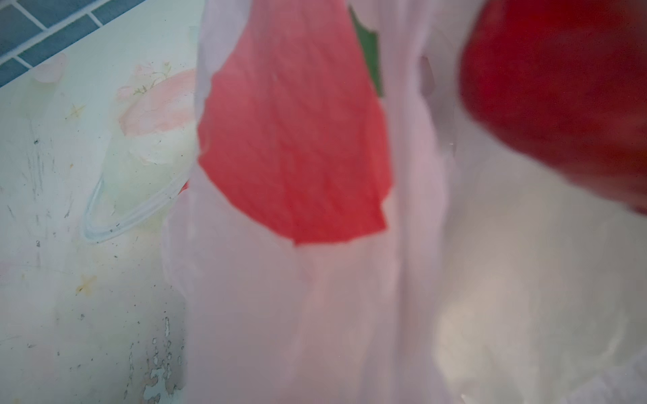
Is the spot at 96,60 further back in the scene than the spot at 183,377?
yes
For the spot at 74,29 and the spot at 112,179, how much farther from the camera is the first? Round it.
With the spot at 112,179 set to zero depth, the spot at 74,29 sits at 8cm.
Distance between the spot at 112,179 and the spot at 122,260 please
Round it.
The straight-line distance between the spot at 112,179 and the spot at 122,260 is 9cm.
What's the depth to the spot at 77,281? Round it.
The camera's distance to the spot at 77,281 comes out to 24cm.
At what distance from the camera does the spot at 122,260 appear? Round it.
The distance between the lens and the spot at 122,260 is 24cm.
